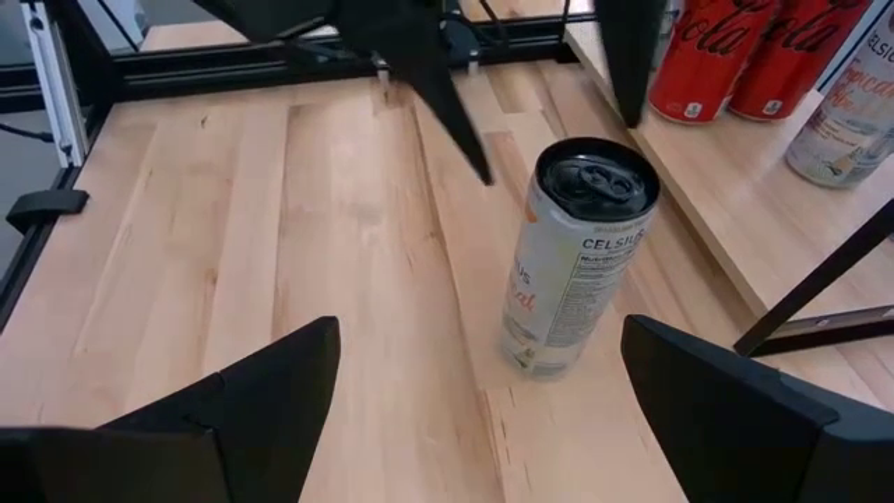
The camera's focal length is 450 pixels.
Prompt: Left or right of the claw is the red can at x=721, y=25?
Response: Right

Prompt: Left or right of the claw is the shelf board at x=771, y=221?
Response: Right

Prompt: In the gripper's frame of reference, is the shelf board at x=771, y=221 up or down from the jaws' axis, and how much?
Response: Down: 3.9 cm

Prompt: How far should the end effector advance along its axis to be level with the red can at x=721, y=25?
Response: 27.6 cm

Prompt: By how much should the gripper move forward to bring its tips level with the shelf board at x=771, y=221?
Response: 22.4 cm

